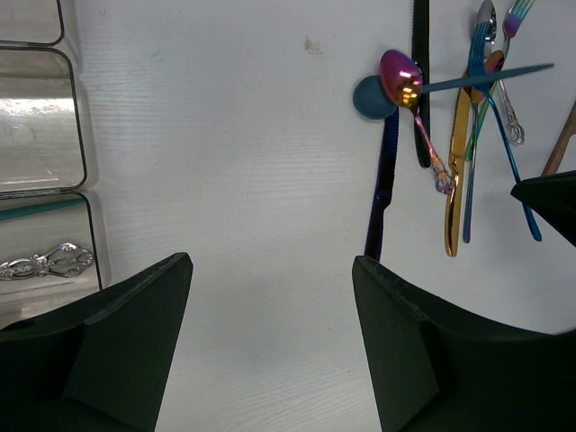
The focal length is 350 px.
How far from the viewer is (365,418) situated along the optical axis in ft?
1.217

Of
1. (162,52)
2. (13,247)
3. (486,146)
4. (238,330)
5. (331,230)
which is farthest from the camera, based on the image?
(486,146)

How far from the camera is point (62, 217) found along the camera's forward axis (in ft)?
0.816

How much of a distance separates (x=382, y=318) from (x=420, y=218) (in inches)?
11.47

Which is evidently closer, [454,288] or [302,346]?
[302,346]

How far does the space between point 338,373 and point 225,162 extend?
23.5 centimetres

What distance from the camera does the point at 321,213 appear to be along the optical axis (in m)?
0.328

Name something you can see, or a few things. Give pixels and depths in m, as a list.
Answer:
- tray (85,172): 0.252 m

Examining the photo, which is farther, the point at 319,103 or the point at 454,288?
the point at 454,288

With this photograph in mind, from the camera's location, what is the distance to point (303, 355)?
0.336 m

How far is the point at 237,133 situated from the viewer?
291mm

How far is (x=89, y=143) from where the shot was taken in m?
0.251

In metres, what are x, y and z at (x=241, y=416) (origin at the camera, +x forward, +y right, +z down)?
(0.318, -0.039, 0.177)

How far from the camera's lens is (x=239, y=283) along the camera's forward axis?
0.305 m

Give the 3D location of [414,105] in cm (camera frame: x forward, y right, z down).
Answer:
(34.1, 12.7, -11.3)

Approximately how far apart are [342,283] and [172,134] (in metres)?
0.206

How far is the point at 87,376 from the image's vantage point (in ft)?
0.242

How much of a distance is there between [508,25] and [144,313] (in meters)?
0.478
